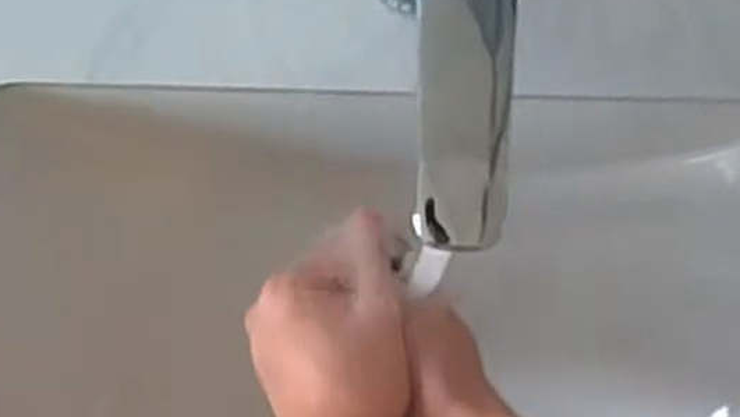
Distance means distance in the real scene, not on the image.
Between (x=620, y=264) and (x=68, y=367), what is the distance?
1.031ft

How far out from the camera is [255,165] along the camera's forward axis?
64.0 centimetres

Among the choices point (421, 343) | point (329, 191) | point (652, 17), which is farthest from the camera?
point (329, 191)

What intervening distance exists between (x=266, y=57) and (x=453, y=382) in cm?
19.0

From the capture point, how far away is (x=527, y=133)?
0.63 m

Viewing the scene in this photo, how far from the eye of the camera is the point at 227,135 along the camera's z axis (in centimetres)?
63.4

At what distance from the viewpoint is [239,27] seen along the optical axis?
56.4 cm

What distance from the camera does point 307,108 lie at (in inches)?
25.27

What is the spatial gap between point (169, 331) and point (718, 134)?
316 mm

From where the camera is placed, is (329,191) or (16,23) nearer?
(16,23)

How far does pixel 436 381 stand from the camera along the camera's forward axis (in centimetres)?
51.1

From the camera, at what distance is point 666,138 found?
608mm

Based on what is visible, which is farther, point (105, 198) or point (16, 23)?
point (105, 198)

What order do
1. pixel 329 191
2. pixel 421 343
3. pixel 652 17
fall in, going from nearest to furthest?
pixel 421 343
pixel 652 17
pixel 329 191

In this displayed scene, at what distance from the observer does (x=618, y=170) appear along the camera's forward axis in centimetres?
62.0

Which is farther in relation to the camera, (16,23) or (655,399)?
(655,399)

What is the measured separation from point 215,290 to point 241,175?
0.07m

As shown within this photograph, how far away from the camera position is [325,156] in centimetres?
64.7

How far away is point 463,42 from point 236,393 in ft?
0.92

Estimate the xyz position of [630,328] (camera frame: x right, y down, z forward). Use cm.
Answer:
(14.5, 6.8, 62.8)

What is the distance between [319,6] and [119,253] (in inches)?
7.05

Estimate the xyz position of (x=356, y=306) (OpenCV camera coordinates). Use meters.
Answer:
(-0.007, 0.046, 0.513)

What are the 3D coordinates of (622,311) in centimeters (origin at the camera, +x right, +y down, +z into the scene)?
(14.0, 5.9, 63.0)
